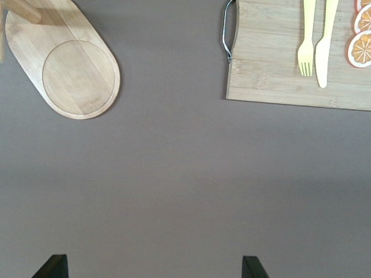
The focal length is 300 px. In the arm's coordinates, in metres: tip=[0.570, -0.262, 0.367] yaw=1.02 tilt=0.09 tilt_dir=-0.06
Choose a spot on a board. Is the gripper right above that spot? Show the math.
Board: at (277, 58)
Where the gripper would land: (159, 161)
Error right in the picture ≈ 0.200 m
Error up in the picture ≈ 0.172 m
Picture right, in the arm's axes = (cos(yaw), sin(yaw)) = (cos(1.02), sin(1.02)) = (0.523, 0.852)
Picture up, in the arm's axes = (-sin(yaw), cos(yaw)) = (-0.852, 0.523)
Move = error right · picture right + error up · picture up = 0.200 · (0.523, 0.852) + 0.172 · (-0.852, 0.523) = (-0.042, 0.260) m
Goal = tip + move = (0.570, -0.262) + (-0.042, 0.260) = (0.528, -0.002) m
Length of the move = √((-0.042)² + 0.260²) = 0.263 m
Lined up (within 0.02 m)? 0.263 ≥ 0.02, so no
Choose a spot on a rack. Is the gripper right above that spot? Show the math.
Rack: at (68, 69)
Where the gripper would land: (159, 161)
Error right in the picture ≈ -0.145 m
Error up in the picture ≈ 0.160 m
Picture right, in the arm's axes = (cos(yaw), sin(yaw)) = (cos(1.02), sin(1.02)) = (0.523, 0.852)
Picture up, in the arm's axes = (-sin(yaw), cos(yaw)) = (-0.852, 0.523)
Move = error right · picture right + error up · picture up = -0.145 · (0.523, 0.852) + 0.160 · (-0.852, 0.523) = (-0.212, -0.040) m
Goal = tip + move = (0.570, -0.262) + (-0.212, -0.040) = (0.358, -0.302) m
Length of the move = √((-0.212)² + (-0.040)²) = 0.216 m
Lined up (within 0.02 m)? 0.216 ≥ 0.02, so no
